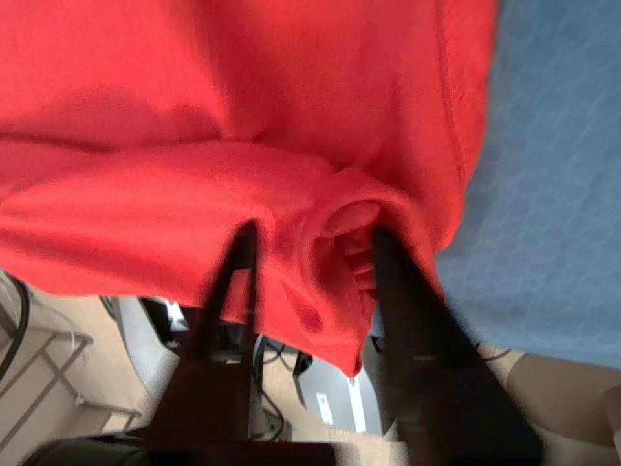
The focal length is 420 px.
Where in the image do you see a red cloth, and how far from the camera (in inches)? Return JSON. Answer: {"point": [344, 226], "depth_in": 5}
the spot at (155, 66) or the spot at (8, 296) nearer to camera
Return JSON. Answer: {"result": "spot at (155, 66)"}
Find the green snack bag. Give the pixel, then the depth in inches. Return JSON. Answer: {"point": null, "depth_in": null}
